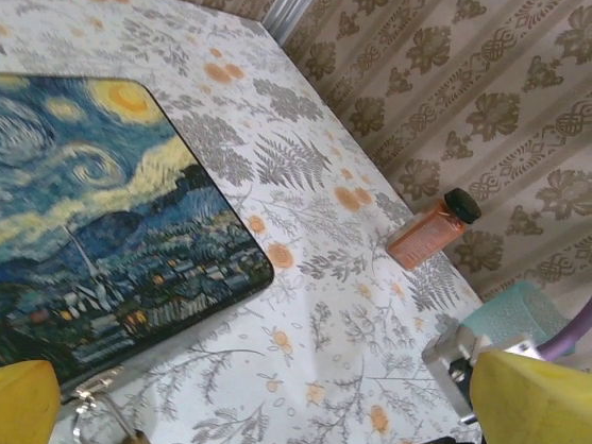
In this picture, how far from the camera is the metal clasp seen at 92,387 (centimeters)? Estimated at 17.1 cm.
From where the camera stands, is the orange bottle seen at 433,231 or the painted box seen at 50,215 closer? The painted box is in front.
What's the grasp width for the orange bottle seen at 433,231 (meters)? Somewhere near 0.046 m.
